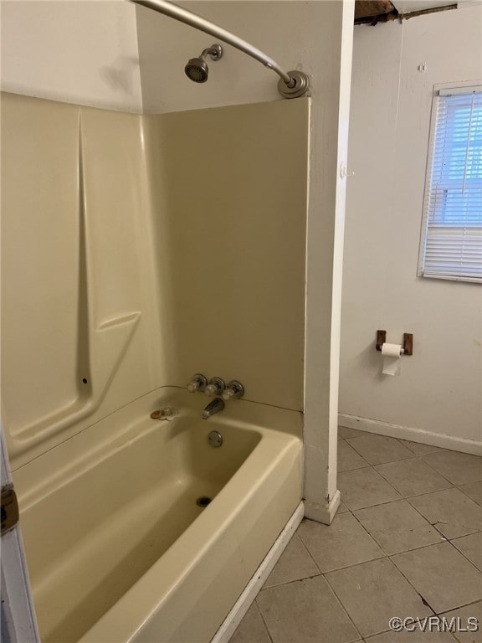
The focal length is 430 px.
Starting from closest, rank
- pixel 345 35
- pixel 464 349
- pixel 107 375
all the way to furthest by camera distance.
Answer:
1. pixel 345 35
2. pixel 107 375
3. pixel 464 349

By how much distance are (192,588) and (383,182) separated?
6.34 ft

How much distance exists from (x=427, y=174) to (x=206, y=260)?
3.82 ft

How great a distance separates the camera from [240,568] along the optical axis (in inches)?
54.7

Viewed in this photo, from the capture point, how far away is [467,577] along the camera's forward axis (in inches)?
61.6

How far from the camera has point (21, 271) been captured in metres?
1.33

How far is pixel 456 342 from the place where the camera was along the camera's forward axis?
2.18 meters

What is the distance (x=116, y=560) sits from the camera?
1.53 metres

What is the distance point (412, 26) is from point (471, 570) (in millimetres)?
2279

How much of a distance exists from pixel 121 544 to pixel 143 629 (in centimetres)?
65

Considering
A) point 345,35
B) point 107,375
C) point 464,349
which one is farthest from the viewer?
point 464,349

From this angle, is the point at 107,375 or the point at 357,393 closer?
the point at 107,375

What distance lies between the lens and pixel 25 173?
1312mm

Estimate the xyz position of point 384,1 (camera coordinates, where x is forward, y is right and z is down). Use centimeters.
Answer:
(178, 59, -132)

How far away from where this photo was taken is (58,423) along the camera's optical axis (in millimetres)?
1463

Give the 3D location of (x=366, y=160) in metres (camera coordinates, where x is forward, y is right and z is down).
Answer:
(2.17, 0.63, -0.81)

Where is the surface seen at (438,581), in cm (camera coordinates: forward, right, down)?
(155, 72, 94)

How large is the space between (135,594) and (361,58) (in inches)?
92.2

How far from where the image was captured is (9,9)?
48.7 inches

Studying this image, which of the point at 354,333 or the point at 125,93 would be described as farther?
the point at 354,333

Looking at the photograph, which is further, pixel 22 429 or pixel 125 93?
pixel 125 93

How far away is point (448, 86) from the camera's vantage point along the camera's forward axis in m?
1.92

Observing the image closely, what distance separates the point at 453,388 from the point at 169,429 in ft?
4.82
